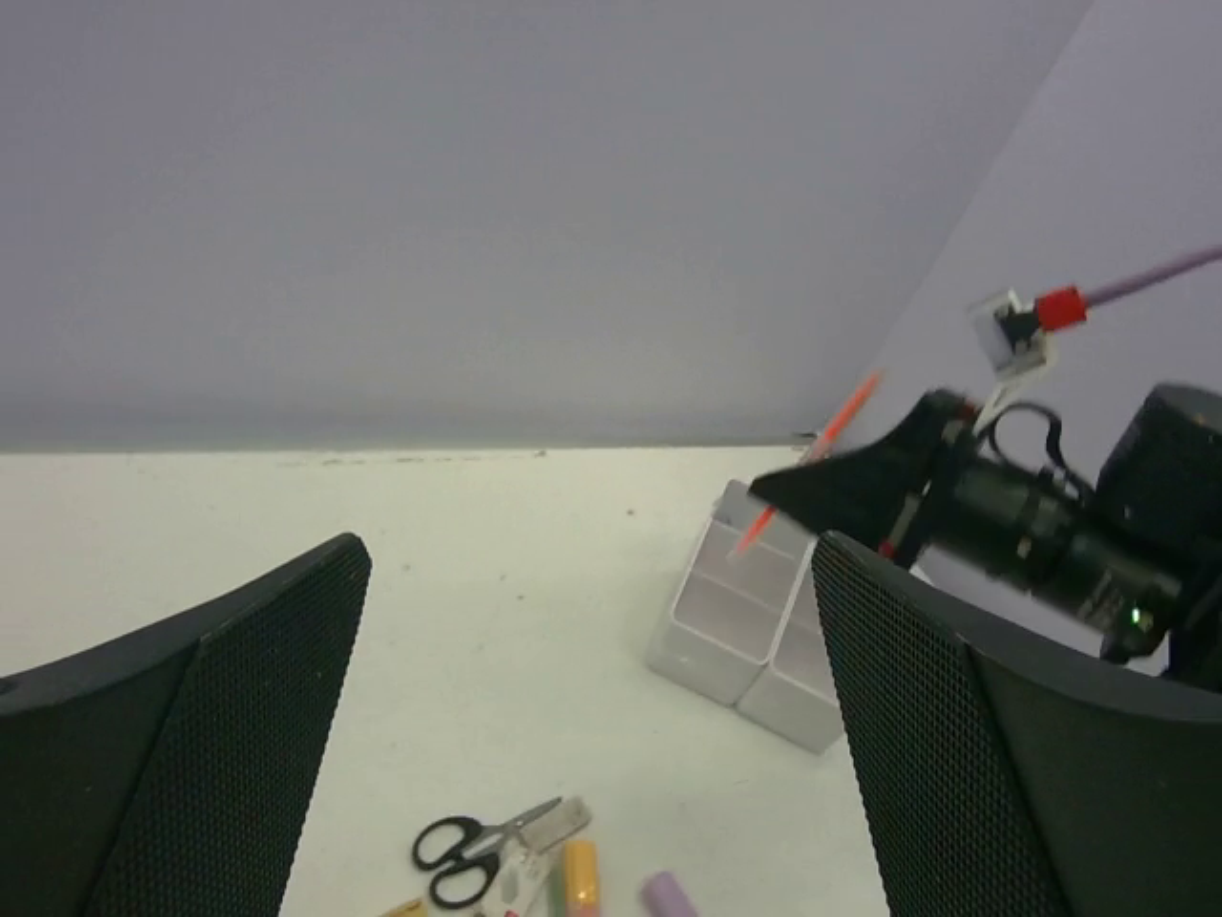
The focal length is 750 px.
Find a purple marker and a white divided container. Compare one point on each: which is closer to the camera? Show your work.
Purple marker: pixel (659, 887), depth ≈ 52.9 cm
White divided container: pixel (715, 640), depth ≈ 64.5 cm
Comparison: 52.9 < 64.5
Closer to the camera: purple marker
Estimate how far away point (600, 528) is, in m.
0.81
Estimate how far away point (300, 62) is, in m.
0.55
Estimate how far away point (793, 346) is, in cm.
97.5
